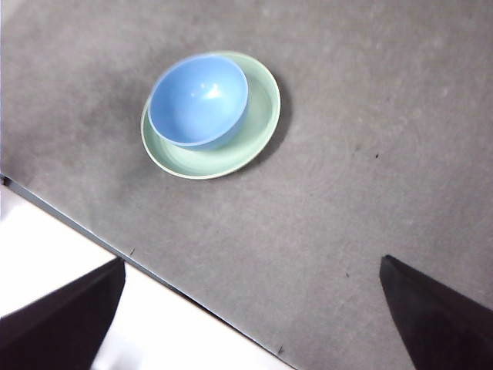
The side-to-side move that centers the gripper on the green plate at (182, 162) is 10 cm to the left.
From the fingertips, the distance to the blue bowl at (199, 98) comes to 41 cm.
Along the gripper's pointing direction, the green plate lies ahead of the fingertips by 36 cm.
